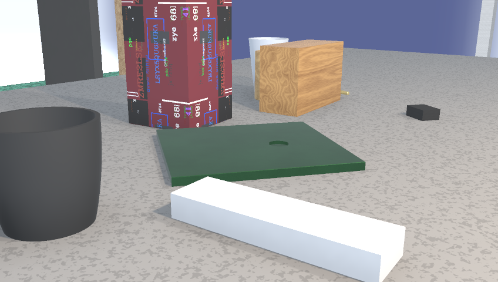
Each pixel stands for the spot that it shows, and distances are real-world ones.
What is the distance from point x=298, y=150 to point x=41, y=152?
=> 263 millimeters
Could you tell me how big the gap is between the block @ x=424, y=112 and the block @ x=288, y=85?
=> 121 millimeters
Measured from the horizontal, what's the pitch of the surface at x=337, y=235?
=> 0 deg
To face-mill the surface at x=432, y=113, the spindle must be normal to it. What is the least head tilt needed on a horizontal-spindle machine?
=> 0 deg
